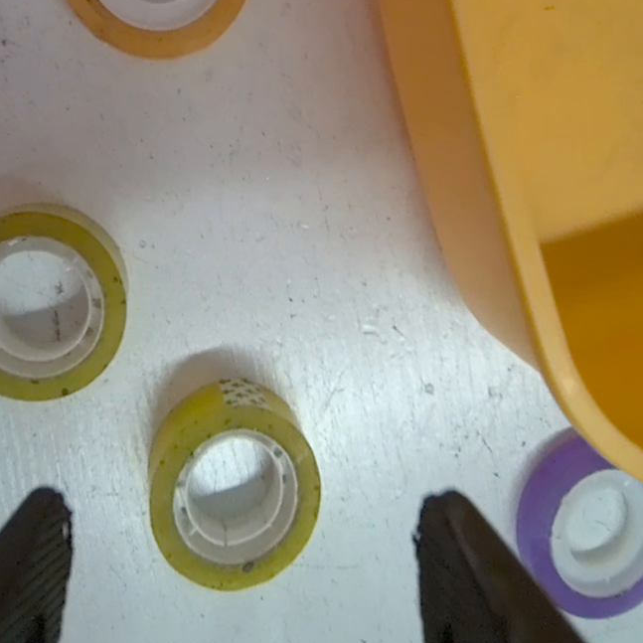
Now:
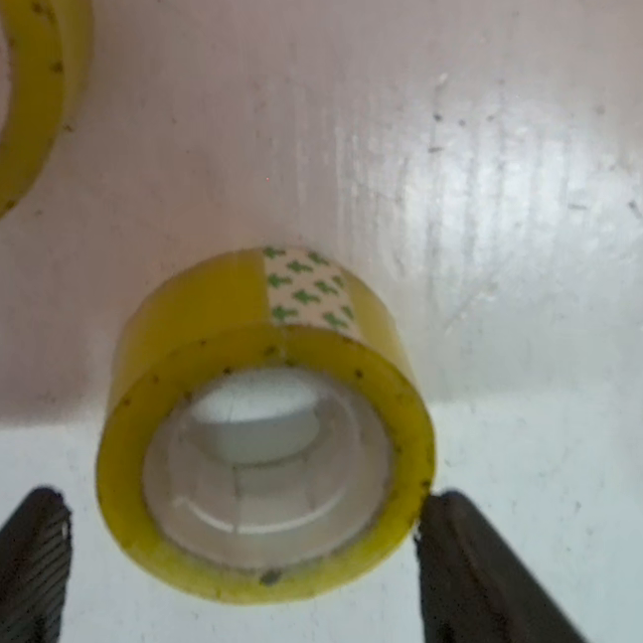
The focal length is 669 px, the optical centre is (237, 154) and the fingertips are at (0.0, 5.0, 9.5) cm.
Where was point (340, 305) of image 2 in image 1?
[259, 397]
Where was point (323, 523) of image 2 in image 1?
[271, 529]
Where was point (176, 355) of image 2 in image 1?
[183, 431]
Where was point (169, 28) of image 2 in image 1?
[163, 279]
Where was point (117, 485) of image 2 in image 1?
[161, 521]
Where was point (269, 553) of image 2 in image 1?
[245, 553]
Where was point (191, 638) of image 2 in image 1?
[211, 620]
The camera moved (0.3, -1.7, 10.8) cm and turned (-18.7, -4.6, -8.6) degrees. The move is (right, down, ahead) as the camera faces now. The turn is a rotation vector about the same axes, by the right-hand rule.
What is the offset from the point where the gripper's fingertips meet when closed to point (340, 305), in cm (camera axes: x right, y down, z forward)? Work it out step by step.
Match in image 1: (259, 397)
Lens distortion: small, but non-square pixels can throw off triangulation
Depth by eye: about 9.2 cm
Right of the camera: about 1.4 cm
Down from the camera: about 1.9 cm
Offset = (right, down, depth) - fingertips = (1.4, 1.9, 9.2) - (0.0, 5.0, 9.5) = (1.4, -3.1, -0.3) cm
Would the fingertips close on that exact spot? no
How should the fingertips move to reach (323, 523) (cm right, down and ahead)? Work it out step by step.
Match in image 1: (271, 529)
Lens distortion: small
With the camera's turn undone = (271, 529) rotated by (18.7, 4.6, 8.6) degrees = (283, 285)
Disparity in y = 285 - 523 = -238 px
Pixels from centre = 285 - 154 = 131 px
Depth = (focal length * move down - pixels from centre * move ahead) / disparity = (669 * (-1.7) - 131 * 10.8) / (-238) = (-1137.3 - 1414.8) / (-238) = -2552.1 / (-238) = 10.7 cm
Right of the camera: about 1.4 cm
Down from the camera: about 5.5 cm
Offset = (right, down, depth) - fingertips = (1.4, 5.5, 10.7) - (0.0, 5.0, 9.5) = (1.4, 0.5, 1.2) cm
Would the fingertips close on that exact spot? maybe
